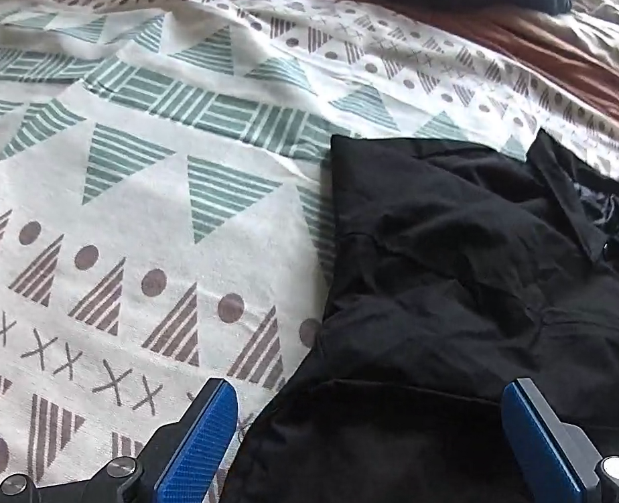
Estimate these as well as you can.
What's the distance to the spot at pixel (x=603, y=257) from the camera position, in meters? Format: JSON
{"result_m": 0.294}
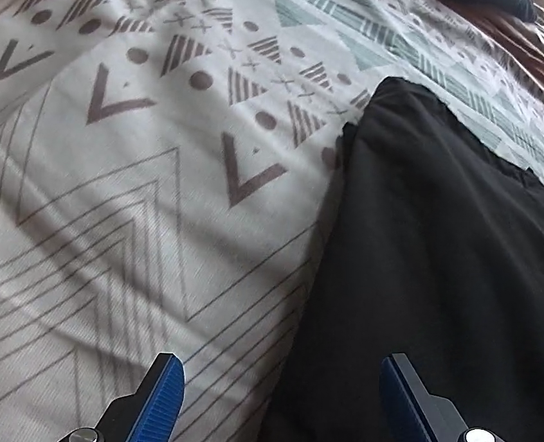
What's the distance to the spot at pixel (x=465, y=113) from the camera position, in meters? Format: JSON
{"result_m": 0.399}
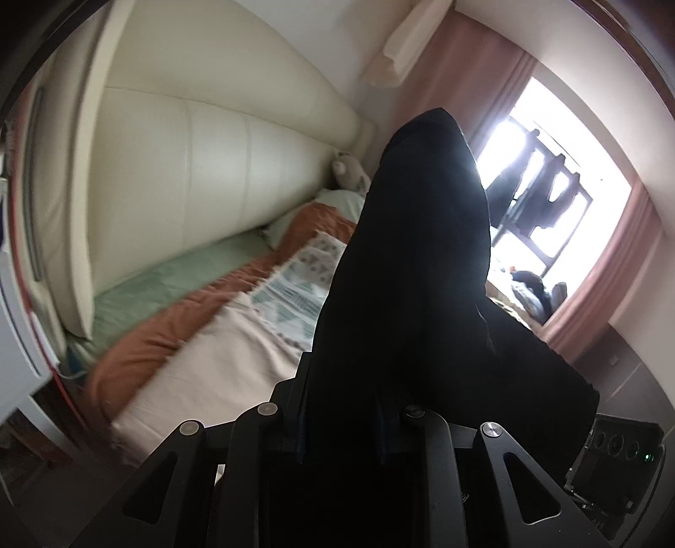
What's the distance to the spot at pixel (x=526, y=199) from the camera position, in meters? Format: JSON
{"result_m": 1.689}
